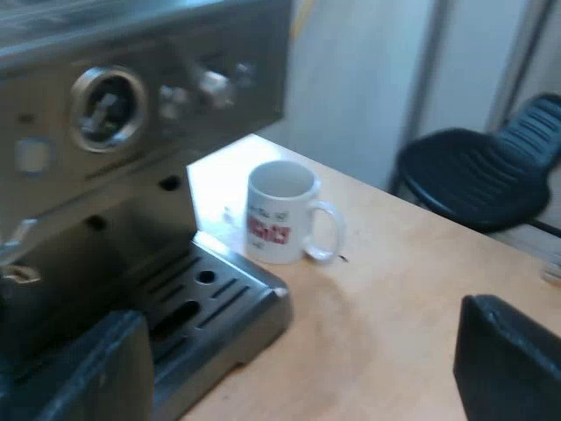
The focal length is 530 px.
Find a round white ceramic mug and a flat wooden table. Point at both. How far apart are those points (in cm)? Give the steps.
Round white ceramic mug: at (280, 210), depth ≈ 55.5 cm
Flat wooden table: at (394, 289), depth ≈ 58.8 cm
Difference in the image plane ≈ 15.2 cm
Depth difference = 58.8 − 55.5 = 3.3 cm
Distance = √(difference in the image plane² + depth difference²) = √(15.2² + 3.3²) = 15.6 cm
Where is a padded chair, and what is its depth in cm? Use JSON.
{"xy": [482, 167], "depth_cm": 115.1}
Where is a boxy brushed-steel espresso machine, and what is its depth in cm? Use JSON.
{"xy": [131, 96], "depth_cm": 27.9}
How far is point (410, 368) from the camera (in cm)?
50.3
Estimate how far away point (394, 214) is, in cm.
70.3
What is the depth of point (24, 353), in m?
0.41
